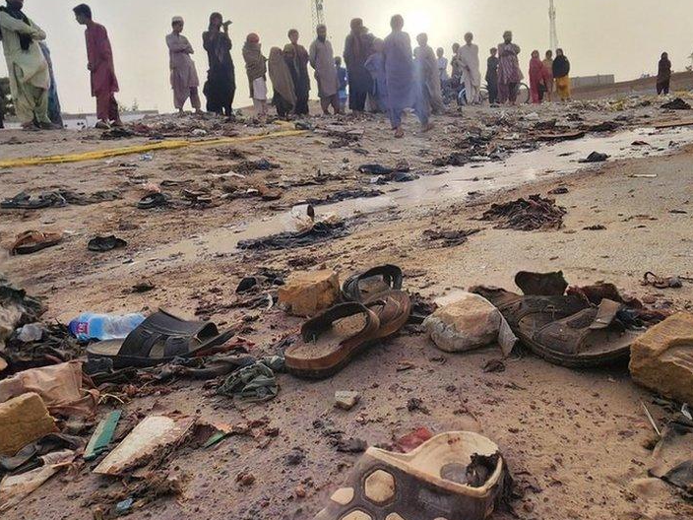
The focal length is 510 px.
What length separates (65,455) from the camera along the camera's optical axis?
1.60 m

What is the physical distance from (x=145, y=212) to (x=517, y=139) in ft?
23.6

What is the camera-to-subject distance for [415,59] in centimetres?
1146

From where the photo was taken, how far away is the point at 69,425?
1743 mm

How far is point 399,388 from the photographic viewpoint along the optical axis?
1.71m

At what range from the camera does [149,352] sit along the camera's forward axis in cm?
220

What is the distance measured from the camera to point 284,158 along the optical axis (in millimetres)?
7658

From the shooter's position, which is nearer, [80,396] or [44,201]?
[80,396]

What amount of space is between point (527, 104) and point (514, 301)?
1613 cm

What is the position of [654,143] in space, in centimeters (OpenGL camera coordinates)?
(453, 172, -731)

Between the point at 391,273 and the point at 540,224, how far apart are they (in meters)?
1.52

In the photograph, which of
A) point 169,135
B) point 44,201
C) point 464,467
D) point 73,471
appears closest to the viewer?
point 464,467

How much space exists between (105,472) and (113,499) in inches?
4.7

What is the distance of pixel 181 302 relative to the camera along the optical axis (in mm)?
2981

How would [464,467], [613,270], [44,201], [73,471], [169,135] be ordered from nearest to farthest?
[464,467] < [73,471] < [613,270] < [44,201] < [169,135]

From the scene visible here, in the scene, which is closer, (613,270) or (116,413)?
(116,413)

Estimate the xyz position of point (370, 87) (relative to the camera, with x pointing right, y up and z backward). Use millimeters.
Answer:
(628, 4392, -12951)

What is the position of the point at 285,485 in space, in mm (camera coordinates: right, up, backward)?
(-156, -584, -1330)

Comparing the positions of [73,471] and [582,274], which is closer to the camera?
[73,471]

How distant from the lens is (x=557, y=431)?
4.61ft

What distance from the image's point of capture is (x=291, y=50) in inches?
481

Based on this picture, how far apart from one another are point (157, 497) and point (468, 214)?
3.38m

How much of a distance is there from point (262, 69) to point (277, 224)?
8.58 m
